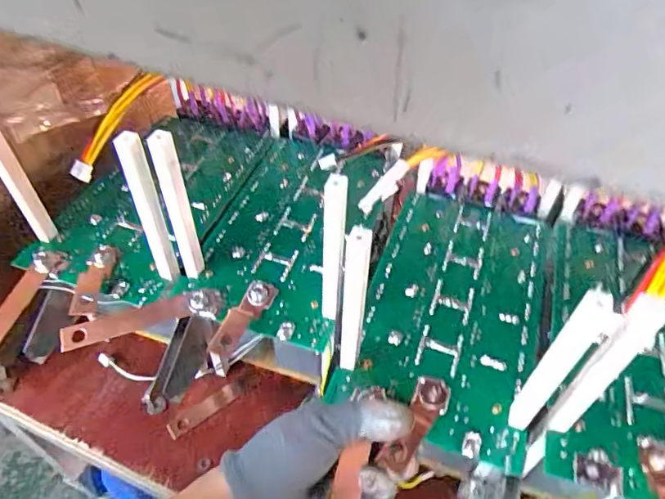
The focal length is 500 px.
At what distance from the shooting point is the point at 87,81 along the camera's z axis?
52.3 centimetres

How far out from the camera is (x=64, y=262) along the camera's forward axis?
0.409 meters

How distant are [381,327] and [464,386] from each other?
72 millimetres

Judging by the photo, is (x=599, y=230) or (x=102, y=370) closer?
(x=599, y=230)

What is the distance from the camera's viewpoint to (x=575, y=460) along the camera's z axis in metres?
0.306

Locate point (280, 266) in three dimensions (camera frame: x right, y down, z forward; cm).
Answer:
(-4.3, 1.4, 41.2)

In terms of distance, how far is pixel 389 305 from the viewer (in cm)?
38.5

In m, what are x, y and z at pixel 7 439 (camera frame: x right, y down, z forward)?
(-0.616, 0.361, 0.940)

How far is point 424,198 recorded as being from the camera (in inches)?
18.45

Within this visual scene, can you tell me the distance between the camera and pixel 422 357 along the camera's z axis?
0.354m

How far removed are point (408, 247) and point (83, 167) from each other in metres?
0.286

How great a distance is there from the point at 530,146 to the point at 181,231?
0.332 m

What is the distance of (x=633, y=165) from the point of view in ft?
0.232

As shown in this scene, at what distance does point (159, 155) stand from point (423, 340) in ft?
0.735

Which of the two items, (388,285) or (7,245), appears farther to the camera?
(7,245)

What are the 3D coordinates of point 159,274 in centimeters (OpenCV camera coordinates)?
(-14.1, 2.0, 40.2)

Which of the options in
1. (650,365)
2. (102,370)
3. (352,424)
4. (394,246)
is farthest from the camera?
(102,370)

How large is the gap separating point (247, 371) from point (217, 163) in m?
0.218

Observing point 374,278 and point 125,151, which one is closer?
point 125,151

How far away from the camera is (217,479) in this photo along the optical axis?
0.295 meters

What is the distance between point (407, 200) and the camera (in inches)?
18.41

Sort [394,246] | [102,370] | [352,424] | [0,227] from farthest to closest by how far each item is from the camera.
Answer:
[102,370] > [0,227] > [394,246] > [352,424]

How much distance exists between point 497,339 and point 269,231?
8.19 inches
